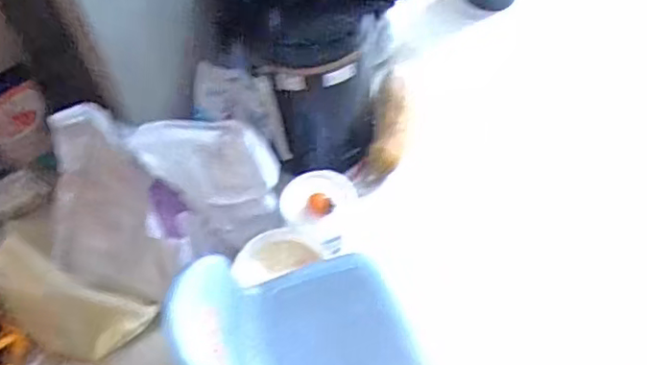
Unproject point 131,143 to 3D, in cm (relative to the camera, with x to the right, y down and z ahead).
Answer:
(-37.8, -7.7, 124.0)

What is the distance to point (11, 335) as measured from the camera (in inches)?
52.01

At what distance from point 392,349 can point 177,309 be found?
0.406m

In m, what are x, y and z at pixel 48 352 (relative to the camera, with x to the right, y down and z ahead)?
(-0.595, 0.369, 1.359)

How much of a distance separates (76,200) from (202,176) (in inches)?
11.93

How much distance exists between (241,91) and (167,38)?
306 millimetres

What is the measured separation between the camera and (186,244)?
1.286 m

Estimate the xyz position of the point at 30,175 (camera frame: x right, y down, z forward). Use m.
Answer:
(-0.778, -0.019, 1.666)

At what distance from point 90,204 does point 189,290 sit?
0.600 meters

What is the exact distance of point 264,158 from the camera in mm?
1319

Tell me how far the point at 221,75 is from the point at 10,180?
2.156 feet

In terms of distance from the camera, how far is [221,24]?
4.528 ft

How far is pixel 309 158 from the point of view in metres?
1.536

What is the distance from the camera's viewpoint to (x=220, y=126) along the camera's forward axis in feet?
4.208

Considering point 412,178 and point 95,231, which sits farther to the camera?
point 412,178

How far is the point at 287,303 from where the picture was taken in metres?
1.071

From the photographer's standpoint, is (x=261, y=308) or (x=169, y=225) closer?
(x=261, y=308)

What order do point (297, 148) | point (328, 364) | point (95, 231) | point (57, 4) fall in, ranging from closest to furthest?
point (328, 364) → point (57, 4) → point (95, 231) → point (297, 148)

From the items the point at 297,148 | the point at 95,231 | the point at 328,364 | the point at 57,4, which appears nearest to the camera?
the point at 328,364

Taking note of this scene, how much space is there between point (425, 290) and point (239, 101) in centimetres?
60.0

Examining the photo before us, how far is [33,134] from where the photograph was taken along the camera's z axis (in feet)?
5.536

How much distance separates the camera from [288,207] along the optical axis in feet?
4.591

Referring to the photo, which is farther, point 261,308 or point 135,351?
point 135,351
